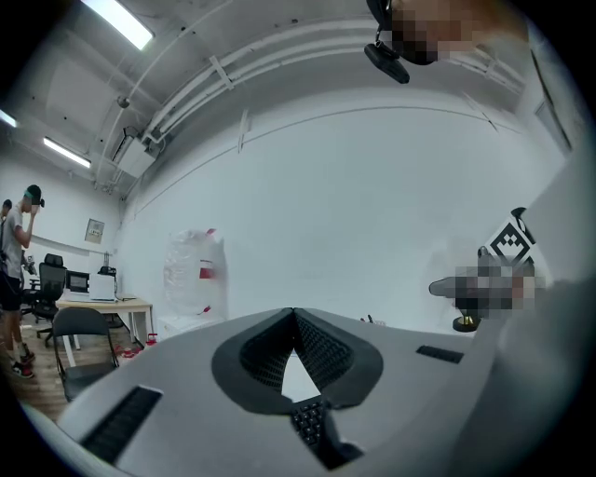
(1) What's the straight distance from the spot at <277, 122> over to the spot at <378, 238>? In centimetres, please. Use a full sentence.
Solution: The vector from the spot at <277, 122> to the spot at <378, 238> has a length of 116.6 cm.
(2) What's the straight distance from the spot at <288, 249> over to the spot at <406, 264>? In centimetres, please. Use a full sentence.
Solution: The vector from the spot at <288, 249> to the spot at <406, 264> has a length of 56.1 cm.
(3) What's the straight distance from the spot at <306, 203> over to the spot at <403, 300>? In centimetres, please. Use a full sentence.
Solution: The vector from the spot at <306, 203> to the spot at <403, 300> has a length of 65.6 cm.
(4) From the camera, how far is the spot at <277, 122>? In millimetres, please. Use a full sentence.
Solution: The camera is separated from the spot at <277, 122> by 970 mm.
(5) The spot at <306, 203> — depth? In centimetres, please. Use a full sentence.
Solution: The distance between the lens and the spot at <306, 203> is 73.0 cm.
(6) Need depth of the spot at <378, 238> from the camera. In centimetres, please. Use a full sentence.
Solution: The camera is separated from the spot at <378, 238> by 58.7 cm.
